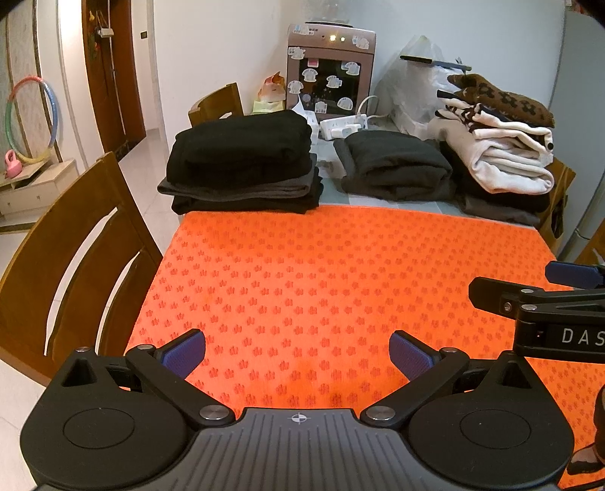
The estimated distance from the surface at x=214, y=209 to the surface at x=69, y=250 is 0.272 metres.
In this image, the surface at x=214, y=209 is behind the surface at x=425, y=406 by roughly 0.423 metres.
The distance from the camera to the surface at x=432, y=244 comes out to 0.452 metres.
